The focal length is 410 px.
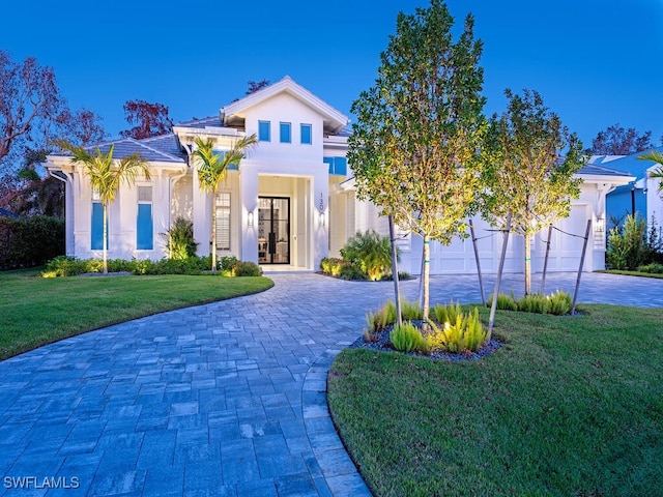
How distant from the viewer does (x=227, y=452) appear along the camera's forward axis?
103 inches

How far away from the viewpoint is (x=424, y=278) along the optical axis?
5.10 metres

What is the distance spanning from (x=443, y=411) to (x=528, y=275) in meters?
4.90

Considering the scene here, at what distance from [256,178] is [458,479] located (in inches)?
491

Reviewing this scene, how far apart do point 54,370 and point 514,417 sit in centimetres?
436

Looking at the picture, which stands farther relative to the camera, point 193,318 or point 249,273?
point 249,273

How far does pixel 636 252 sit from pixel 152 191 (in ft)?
56.5

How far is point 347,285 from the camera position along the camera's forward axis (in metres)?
11.0

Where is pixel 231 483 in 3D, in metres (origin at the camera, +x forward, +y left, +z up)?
(2.31, 0.56, -1.32)

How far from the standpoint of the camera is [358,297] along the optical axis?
892 cm

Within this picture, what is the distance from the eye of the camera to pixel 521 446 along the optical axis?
272 centimetres

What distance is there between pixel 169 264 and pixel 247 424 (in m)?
10.7

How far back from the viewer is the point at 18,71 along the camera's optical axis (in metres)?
20.3

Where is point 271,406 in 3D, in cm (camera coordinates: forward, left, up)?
(333, 48, -128)

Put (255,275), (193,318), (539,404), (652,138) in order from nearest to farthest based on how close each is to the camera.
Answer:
1. (539,404)
2. (193,318)
3. (255,275)
4. (652,138)

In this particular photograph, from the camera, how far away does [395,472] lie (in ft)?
7.84

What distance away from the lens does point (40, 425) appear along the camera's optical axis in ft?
9.83

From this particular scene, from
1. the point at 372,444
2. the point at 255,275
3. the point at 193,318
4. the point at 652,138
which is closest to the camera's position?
the point at 372,444

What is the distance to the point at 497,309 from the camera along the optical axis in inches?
270

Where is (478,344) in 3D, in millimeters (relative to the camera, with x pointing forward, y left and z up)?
(4520, -1615, -1056)

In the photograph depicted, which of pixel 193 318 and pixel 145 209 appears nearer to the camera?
pixel 193 318

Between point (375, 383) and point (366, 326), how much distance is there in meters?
2.14
